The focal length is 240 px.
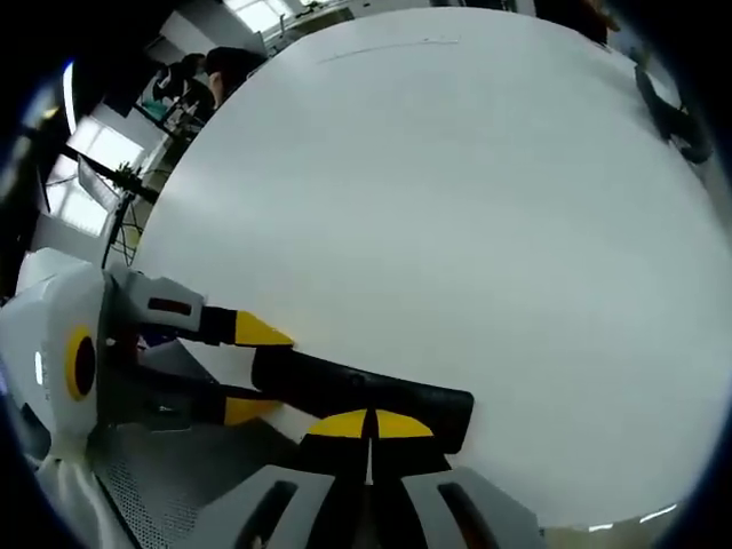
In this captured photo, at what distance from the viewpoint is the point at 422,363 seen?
135 millimetres

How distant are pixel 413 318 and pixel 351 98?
0.27m

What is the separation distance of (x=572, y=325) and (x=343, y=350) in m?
0.15

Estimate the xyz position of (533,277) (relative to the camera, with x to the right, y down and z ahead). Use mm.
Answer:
(101, -10, 122)

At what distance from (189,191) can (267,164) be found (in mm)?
247

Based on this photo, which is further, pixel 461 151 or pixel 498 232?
pixel 461 151

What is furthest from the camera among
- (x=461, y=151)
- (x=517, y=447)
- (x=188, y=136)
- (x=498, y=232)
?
(x=188, y=136)

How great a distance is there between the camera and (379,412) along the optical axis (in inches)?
4.08

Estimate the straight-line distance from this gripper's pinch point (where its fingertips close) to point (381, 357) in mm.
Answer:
24

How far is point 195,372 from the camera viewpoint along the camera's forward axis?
0.20 m

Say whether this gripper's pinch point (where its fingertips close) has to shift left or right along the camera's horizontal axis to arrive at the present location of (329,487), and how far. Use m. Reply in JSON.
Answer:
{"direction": "left", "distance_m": 0.021}

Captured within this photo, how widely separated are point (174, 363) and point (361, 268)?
9.99 inches

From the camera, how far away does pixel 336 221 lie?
0.597 ft

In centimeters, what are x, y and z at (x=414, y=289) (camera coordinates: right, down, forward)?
(2.9, -0.2, 14.8)

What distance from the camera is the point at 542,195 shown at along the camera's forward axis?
5.03 inches

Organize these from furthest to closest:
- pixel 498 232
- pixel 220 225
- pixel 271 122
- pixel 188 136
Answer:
pixel 188 136 > pixel 271 122 > pixel 220 225 > pixel 498 232

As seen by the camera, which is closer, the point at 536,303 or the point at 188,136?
the point at 536,303

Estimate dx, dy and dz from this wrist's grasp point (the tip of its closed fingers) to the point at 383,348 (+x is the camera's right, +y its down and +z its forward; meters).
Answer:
(-0.001, -0.022, 0.018)

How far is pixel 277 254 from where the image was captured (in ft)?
0.65

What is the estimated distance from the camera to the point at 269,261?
19.9 centimetres

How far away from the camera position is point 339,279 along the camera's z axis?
169 mm

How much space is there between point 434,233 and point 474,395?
104mm

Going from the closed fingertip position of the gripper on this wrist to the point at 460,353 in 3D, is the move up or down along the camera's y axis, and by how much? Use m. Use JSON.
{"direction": "up", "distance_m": 0.021}

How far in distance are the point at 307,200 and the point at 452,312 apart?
15.5 centimetres

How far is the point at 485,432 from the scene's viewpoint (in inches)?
4.37

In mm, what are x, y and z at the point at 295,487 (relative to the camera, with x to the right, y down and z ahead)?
(-20, 54, 49)

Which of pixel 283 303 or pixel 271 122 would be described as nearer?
pixel 283 303
